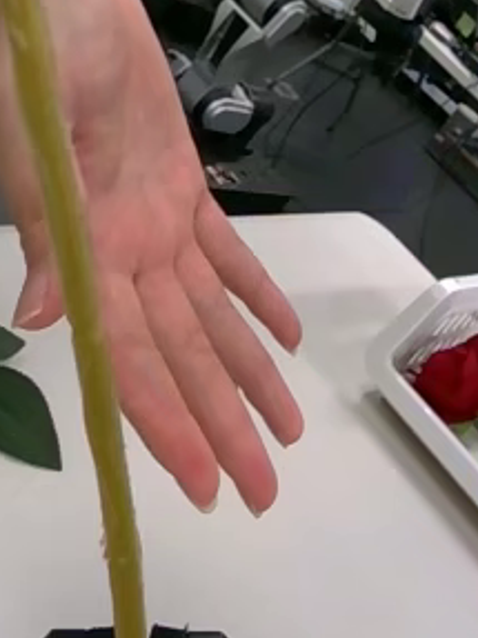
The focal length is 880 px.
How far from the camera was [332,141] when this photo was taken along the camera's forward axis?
13.358 ft

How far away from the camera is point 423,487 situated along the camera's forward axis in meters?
0.768

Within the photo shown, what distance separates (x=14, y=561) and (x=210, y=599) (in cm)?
12.6

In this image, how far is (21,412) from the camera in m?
0.500

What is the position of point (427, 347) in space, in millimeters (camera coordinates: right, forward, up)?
(180, 876, -25)

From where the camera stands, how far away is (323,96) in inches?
178.71

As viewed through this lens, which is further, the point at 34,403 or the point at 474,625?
the point at 474,625

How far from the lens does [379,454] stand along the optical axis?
2.495 ft

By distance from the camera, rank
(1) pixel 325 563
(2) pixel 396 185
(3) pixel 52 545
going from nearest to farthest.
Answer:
(3) pixel 52 545 → (1) pixel 325 563 → (2) pixel 396 185

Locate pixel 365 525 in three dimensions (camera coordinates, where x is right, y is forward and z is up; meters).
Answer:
(0.091, 0.672, -0.149)

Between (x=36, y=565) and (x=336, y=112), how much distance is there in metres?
4.300

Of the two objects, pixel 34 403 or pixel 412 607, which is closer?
pixel 34 403

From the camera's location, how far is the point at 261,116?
9.056 feet

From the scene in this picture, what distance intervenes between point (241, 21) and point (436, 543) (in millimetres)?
1993

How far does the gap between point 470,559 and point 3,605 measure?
1.417 ft

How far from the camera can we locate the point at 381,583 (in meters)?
0.633

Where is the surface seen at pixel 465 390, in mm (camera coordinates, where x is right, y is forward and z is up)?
(199, 813, -61)

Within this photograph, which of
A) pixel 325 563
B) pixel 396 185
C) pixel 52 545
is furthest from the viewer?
pixel 396 185

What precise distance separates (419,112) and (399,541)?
497.0cm

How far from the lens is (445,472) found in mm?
813

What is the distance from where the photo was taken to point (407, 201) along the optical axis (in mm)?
4126

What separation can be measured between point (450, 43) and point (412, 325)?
9.901ft

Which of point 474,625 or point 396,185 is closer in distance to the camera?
point 474,625
